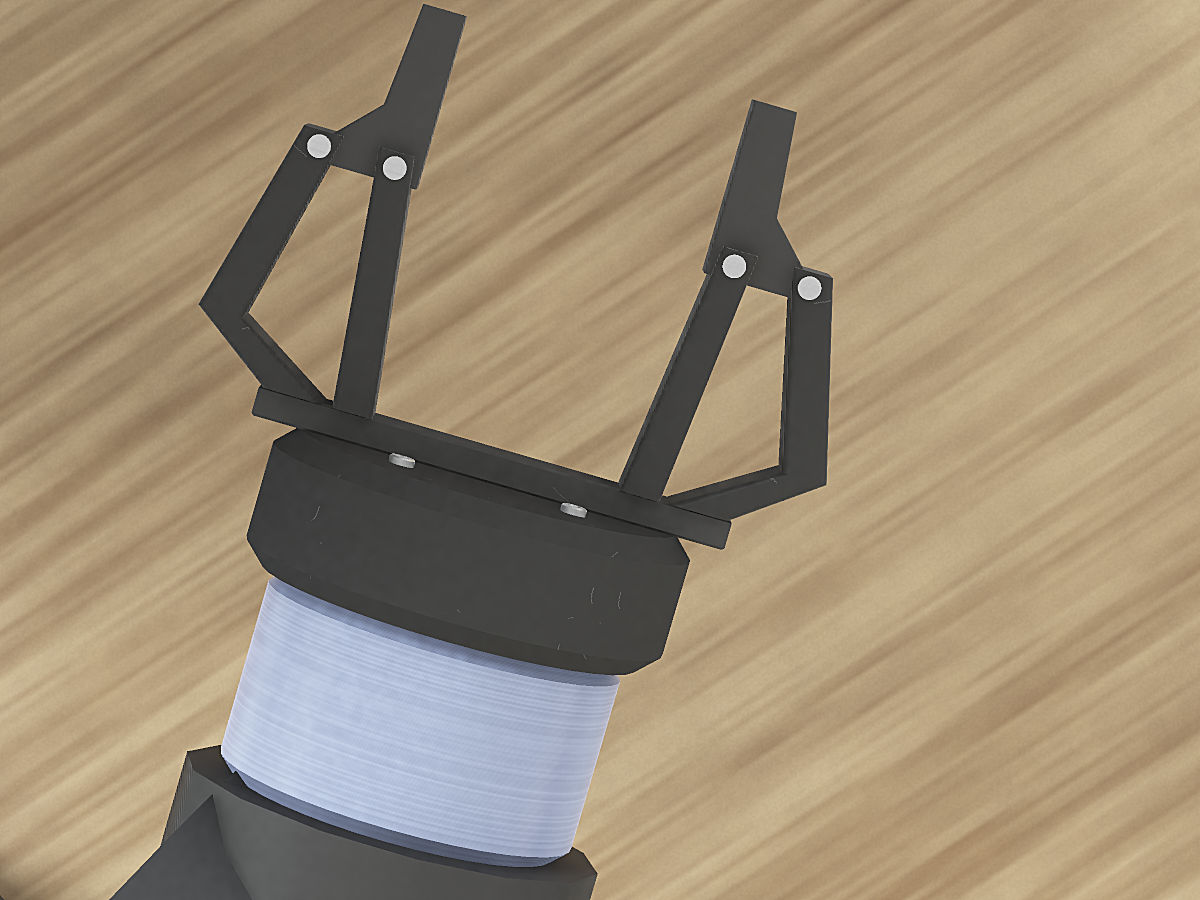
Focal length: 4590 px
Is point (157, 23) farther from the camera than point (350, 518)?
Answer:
yes
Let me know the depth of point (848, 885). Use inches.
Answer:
46.7 inches
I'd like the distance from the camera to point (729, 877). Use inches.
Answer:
46.7 inches
